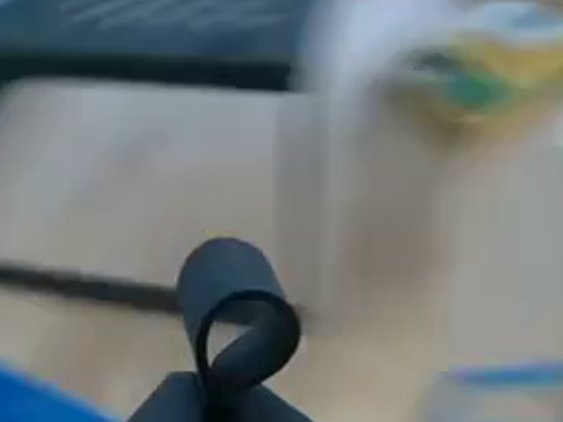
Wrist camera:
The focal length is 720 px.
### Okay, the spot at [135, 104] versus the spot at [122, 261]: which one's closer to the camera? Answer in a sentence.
The spot at [122, 261] is in front.

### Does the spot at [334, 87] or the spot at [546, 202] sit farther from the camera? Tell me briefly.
the spot at [334, 87]

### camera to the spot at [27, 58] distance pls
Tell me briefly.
Estimated at 24.8 cm.

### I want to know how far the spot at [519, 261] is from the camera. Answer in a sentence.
It's 37.5 cm away.

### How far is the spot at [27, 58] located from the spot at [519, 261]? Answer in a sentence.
They're about 25.3 cm apart.

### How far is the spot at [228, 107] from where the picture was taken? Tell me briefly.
Estimated at 45.7 cm.

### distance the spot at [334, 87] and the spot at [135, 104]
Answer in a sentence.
I'd say 12.5 cm.

